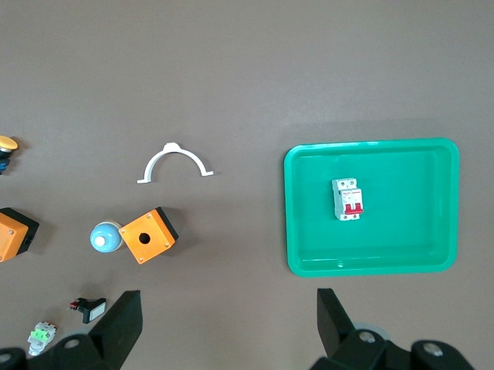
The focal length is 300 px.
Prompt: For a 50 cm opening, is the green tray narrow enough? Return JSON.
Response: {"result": true}

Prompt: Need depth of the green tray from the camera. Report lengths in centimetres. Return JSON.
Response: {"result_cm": 60.5}

